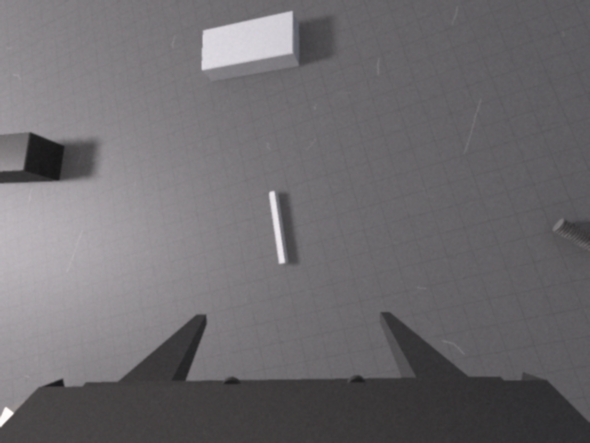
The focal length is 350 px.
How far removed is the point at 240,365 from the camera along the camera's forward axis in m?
0.272

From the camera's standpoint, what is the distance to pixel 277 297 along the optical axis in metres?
0.272

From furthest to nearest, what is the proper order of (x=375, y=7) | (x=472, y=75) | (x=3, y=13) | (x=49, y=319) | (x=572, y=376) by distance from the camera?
1. (x=3, y=13)
2. (x=49, y=319)
3. (x=375, y=7)
4. (x=472, y=75)
5. (x=572, y=376)

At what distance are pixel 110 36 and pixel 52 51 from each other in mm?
76

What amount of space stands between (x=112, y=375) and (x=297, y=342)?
16.7cm

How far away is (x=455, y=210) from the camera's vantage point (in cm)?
24.8

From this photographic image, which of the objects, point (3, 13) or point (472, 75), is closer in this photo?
point (472, 75)

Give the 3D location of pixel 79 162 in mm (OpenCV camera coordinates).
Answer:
(-211, -57, 347)

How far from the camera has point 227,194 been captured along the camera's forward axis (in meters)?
0.298

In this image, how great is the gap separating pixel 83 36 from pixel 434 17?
347 mm

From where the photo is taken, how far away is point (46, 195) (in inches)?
13.88

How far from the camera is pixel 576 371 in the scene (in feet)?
0.705

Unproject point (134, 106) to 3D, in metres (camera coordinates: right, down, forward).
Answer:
(-0.154, -0.110, 0.340)

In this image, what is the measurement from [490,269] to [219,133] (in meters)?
0.236

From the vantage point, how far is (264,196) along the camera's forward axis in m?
0.289

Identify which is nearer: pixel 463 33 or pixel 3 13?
pixel 463 33

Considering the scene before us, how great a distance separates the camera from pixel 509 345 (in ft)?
0.743
